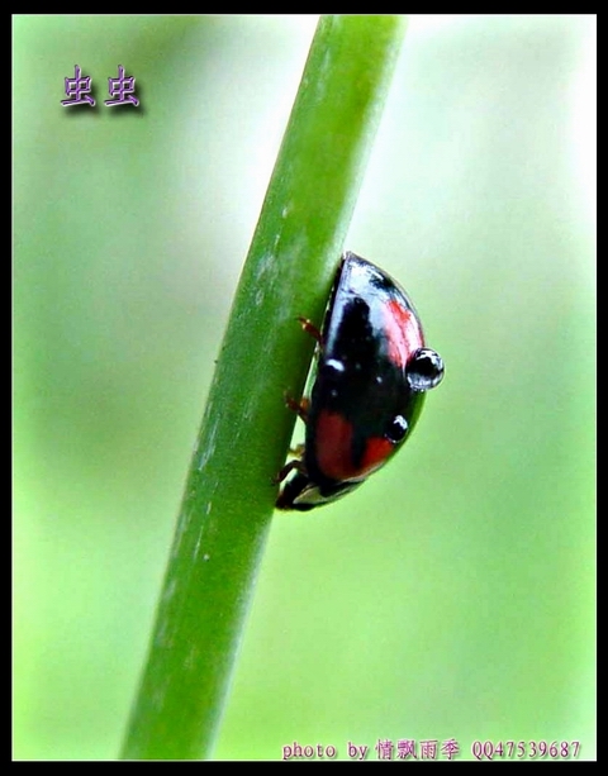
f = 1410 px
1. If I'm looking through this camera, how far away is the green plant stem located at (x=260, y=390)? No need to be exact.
approx. 3 cm
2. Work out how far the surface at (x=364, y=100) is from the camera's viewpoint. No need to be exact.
approx. 3 cm
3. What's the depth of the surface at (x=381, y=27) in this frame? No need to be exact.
approx. 3 cm
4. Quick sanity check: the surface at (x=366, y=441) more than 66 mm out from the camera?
no
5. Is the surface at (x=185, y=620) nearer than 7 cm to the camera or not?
yes
